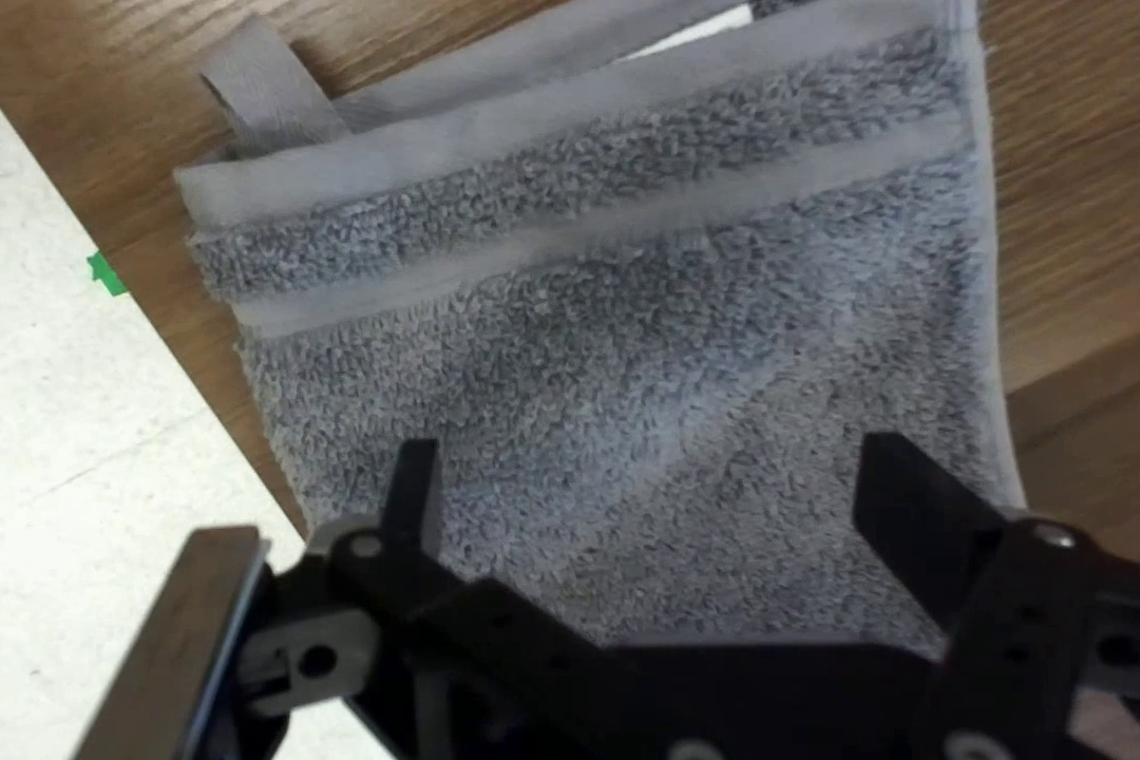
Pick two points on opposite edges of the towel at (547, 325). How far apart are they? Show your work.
Real span ≈ 18.8 cm
Endpoints: (242, 325), (995, 325)
Span in the image = 995 - 242 = 753 px
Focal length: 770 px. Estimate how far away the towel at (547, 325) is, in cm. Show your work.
Distance = focal length · real span / span in the image = 770 · 18.8 / 753 = 19.2 cm
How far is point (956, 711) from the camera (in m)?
0.074
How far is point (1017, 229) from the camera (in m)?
0.206
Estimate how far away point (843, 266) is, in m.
0.192
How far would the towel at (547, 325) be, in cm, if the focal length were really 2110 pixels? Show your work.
Distance = focal length · real span / span in the image = 2110 · 18.8 / 753 = 52.7 cm
